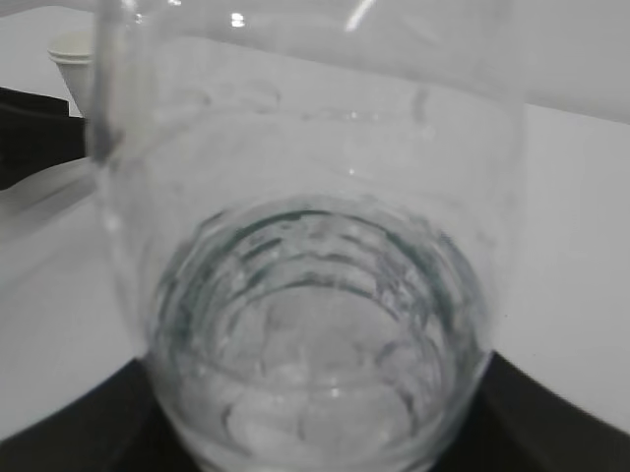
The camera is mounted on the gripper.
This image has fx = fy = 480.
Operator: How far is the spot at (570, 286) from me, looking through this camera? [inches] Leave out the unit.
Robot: 10.5
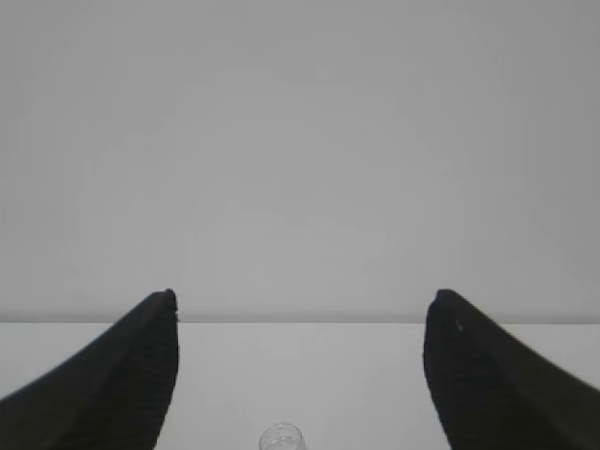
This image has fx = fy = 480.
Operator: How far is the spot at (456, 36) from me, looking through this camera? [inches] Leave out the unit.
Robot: 19.2
